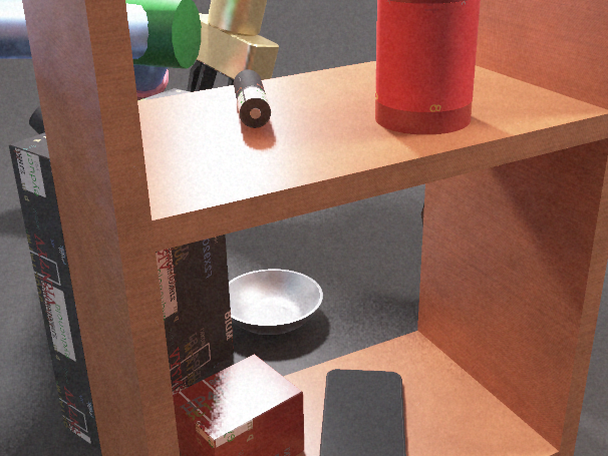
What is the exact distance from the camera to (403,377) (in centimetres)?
73.3

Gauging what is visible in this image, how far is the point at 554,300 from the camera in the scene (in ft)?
1.98

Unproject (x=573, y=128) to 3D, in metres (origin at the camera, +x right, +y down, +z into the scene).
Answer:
(0.175, -0.065, 0.496)

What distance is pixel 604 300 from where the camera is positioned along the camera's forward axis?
88.0cm

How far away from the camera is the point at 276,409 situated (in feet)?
1.98

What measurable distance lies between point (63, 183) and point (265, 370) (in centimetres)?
24.2

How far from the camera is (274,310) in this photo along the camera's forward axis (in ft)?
2.83

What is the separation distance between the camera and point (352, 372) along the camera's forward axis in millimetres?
727

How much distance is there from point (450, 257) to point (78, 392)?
0.36 metres

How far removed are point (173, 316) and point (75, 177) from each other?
0.907 ft

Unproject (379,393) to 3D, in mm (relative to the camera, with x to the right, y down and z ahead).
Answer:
(69, 151, 700)

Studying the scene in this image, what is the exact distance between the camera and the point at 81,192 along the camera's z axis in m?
0.44

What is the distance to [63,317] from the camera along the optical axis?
62.3cm

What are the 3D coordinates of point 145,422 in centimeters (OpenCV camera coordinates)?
(-8.9, 11.0, 42.7)

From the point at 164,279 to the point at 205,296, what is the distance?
6.5 centimetres

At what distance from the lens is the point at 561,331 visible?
606mm
